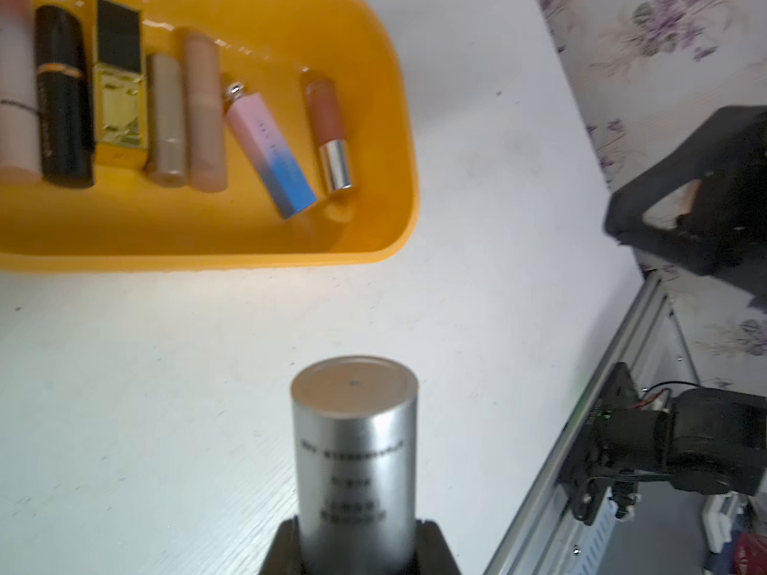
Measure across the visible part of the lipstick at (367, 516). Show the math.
Actual span ≈ 2.0 cm
Opposite edges: (297, 516), (415, 516)
Span in pixels = 415 - 297 = 118 px
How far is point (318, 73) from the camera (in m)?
0.28
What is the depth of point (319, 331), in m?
0.28
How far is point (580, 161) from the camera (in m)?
0.55
